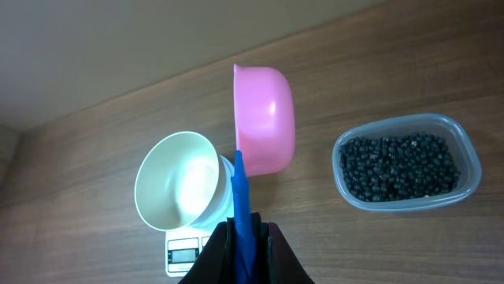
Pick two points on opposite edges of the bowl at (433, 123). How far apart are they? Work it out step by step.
Real size ≈ 12.2 cm
Edges: (399, 116), (413, 210)
Apparent size = √((413 − 399)² + (210 − 116)²) = 95 px
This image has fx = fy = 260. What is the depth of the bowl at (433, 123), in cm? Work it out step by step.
Distance from the camera = focal length × real size ÷ apparent size = 260 × 12.2 ÷ 95 = 33.4 cm
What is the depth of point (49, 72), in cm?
64.9
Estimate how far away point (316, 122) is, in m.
0.47
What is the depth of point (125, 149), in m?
0.65
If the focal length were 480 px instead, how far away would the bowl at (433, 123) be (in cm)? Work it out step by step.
Distance from the camera = focal length × real size ÷ apparent size = 480 × 12.2 ÷ 95 = 61.6 cm
